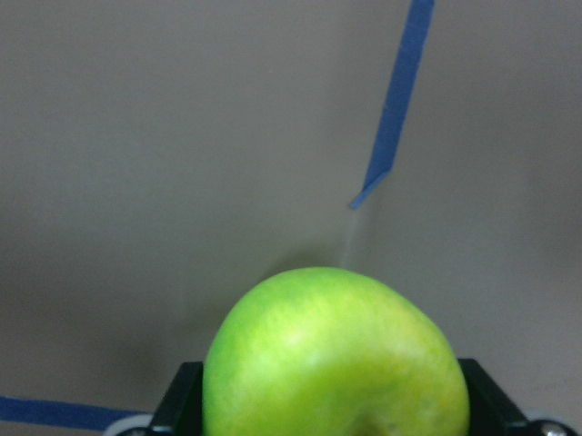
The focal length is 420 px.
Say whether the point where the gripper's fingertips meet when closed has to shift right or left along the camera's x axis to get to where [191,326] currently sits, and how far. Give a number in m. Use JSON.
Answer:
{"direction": "left", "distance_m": 0.052}

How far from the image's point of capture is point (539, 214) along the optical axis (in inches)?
7.26

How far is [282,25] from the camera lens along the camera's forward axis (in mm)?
158

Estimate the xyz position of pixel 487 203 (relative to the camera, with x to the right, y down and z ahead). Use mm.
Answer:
(83, -7, 180)

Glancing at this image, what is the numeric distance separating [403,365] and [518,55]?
13.9 centimetres

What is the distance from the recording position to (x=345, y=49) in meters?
0.162

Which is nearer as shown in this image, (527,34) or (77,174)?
(77,174)

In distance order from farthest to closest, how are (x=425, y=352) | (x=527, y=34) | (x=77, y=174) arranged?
(x=527, y=34), (x=77, y=174), (x=425, y=352)

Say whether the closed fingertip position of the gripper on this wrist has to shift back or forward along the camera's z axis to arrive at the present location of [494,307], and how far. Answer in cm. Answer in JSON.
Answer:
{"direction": "forward", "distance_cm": 2.6}

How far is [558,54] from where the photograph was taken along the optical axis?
177mm

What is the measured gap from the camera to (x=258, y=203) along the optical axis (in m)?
0.164

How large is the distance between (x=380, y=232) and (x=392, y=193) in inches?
0.64

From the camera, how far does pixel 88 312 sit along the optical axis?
159mm

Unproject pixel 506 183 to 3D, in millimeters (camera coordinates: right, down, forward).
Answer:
(91, -16, 180)

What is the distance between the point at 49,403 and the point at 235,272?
86 mm

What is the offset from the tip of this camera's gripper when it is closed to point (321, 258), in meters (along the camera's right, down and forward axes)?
(-0.001, -0.042, 0.010)

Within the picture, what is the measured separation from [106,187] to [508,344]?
0.182 meters

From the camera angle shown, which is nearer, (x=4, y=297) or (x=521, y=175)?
(x=4, y=297)

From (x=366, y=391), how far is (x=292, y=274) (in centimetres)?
4.2

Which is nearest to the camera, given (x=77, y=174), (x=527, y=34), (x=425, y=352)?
(x=425, y=352)

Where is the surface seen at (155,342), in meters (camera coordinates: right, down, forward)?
(-0.054, 0.048, 0.164)

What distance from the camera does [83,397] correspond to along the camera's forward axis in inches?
6.38

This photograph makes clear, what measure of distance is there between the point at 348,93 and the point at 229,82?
4.6 centimetres

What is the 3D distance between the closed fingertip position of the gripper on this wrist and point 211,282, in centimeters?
5.6

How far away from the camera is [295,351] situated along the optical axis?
11.0 centimetres

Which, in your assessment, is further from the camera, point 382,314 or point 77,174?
point 77,174

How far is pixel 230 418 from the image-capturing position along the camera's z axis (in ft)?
0.364
